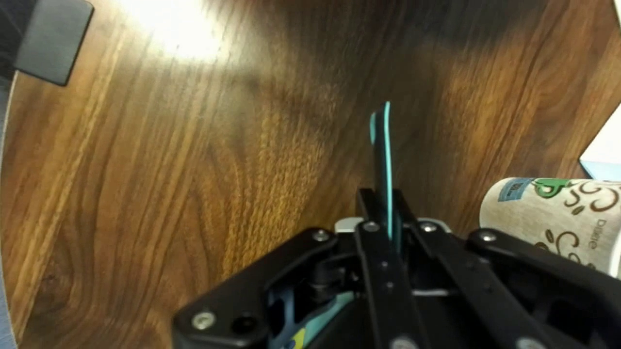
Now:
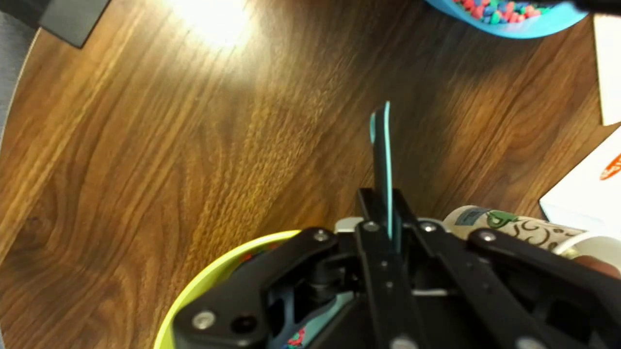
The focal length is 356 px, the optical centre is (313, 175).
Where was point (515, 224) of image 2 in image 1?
[571, 189]
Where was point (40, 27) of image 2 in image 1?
[17, 70]
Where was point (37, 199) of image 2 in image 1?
[49, 256]
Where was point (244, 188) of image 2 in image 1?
[268, 203]
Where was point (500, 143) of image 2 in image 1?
[528, 106]
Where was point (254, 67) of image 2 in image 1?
[255, 71]
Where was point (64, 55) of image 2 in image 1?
[49, 97]
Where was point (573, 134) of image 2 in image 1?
[603, 82]
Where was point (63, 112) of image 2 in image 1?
[60, 157]
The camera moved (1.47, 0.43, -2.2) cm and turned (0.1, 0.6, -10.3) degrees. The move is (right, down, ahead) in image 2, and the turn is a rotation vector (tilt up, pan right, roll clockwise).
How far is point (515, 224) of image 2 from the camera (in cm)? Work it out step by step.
Same point in image 1: (571, 189)
Lens distortion: small
With the camera's turn undone = (571, 189) rotated by (-0.1, -0.6, 10.3) degrees = (559, 235)
Disparity in x = 559 − 515 = 44 px
Pixels from centre = 559 − 313 = 246 px
Depth = (focal length × move right − pixels from centre × move ahead) / disparity = (356 × 1.47 − 246 × (-2.2)) / 44 = (523.32 − (-541.2)) / 44 = 1064.52 / 44 = 24.2 cm
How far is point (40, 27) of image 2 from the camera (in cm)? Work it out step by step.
Same point in image 1: (17, 70)
Lens distortion: small
With the camera's turn undone = (17, 70) rotated by (-0.1, -0.6, 10.3) degrees = (35, 18)
Disparity in y = 18 − 27 = -9 px, too small to triangulate
Depth by eye ≈ 22.0 cm
